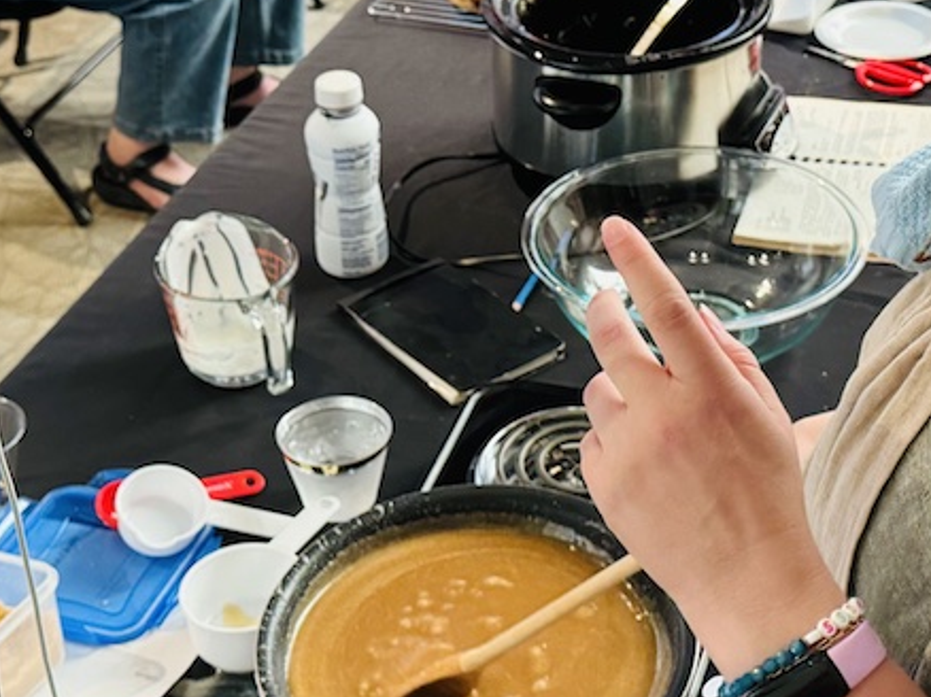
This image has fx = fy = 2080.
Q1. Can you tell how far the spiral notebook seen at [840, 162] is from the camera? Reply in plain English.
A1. Somewhere near 1.86 meters.

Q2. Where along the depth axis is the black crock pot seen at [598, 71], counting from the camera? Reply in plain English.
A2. Estimated at 1.70 meters.

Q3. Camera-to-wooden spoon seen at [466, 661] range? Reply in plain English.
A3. 1.26 meters or so.

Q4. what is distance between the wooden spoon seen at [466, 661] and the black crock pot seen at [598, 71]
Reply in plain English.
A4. 0.59 meters

